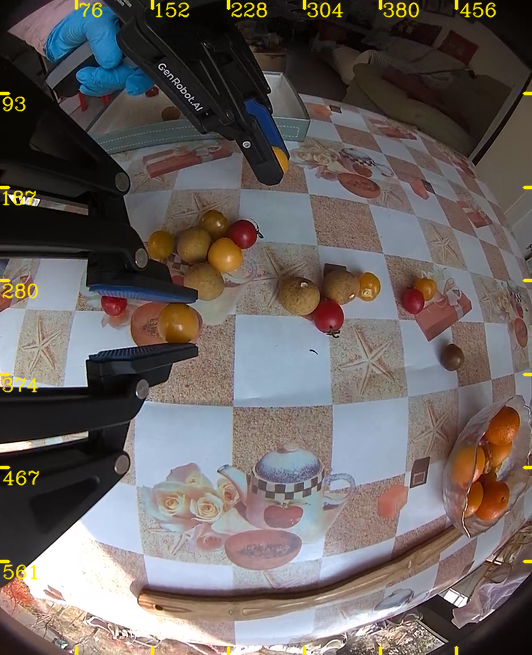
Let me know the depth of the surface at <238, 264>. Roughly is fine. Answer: approximately 0.17 m
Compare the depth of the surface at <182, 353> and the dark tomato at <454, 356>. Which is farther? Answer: the dark tomato at <454, 356>
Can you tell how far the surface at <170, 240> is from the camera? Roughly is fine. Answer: approximately 0.18 m
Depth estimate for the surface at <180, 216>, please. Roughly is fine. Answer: approximately 0.20 m
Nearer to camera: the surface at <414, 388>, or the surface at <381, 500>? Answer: the surface at <381, 500>
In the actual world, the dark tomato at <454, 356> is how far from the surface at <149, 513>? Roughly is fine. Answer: approximately 0.26 m
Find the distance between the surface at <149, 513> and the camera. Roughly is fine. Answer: approximately 0.13 m
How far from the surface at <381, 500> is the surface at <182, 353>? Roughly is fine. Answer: approximately 0.18 m
